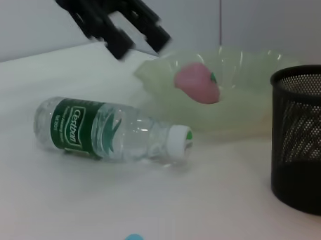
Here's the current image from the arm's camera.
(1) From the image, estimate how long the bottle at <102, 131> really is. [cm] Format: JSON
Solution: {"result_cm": 18.0}
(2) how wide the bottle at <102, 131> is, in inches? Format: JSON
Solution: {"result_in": 2.4}
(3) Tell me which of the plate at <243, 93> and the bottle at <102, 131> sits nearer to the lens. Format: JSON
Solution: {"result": "bottle"}
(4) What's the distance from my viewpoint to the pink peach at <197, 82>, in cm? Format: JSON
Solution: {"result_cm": 56.8}
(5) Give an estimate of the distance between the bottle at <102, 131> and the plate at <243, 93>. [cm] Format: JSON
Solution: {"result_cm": 26.9}
